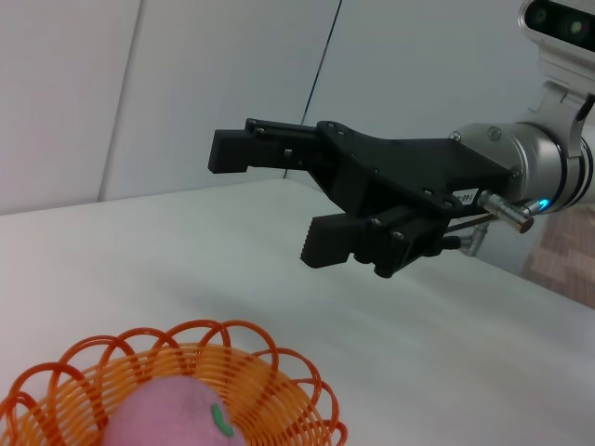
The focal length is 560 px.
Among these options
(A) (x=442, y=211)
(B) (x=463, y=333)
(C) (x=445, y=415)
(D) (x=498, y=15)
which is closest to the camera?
(A) (x=442, y=211)

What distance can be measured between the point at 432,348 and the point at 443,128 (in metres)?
0.429

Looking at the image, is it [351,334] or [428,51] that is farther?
[428,51]

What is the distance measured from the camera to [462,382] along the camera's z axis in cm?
45.5

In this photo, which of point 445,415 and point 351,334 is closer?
point 445,415

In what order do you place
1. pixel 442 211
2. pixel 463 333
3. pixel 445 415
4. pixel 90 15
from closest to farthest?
pixel 442 211
pixel 445 415
pixel 90 15
pixel 463 333

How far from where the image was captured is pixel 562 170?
0.319 meters

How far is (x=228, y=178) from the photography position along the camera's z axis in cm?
77.8

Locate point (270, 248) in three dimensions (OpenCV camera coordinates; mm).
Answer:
(-23, 24, 599)

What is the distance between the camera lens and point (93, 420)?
0.264 metres

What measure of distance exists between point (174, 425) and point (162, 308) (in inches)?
7.87

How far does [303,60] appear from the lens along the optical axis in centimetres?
81.8

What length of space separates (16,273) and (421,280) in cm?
43.2

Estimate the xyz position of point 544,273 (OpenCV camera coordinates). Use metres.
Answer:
(0.441, 0.084, 0.997)

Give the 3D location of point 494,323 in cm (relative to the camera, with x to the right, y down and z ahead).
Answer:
(21.2, 10.3, 59.8)

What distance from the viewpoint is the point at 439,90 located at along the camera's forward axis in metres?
0.823

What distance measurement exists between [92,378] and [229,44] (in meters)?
0.473

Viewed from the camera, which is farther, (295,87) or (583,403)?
(295,87)

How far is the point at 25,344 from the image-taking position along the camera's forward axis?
1.088ft

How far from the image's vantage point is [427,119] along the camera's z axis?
0.836 metres

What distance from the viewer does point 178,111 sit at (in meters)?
0.622

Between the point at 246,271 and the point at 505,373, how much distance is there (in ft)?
0.800

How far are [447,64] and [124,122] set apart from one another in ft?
1.575
